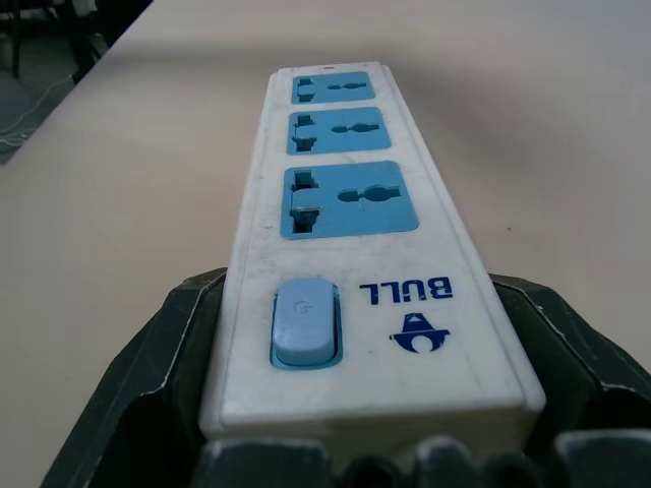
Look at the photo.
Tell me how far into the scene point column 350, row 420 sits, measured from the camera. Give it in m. 0.061 m
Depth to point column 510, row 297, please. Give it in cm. 7.5 cm
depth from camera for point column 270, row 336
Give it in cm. 7.0 cm
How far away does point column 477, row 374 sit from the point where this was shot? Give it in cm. 6.3 cm
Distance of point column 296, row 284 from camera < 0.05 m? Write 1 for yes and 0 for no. 0
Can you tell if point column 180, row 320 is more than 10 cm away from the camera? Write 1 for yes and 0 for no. 0
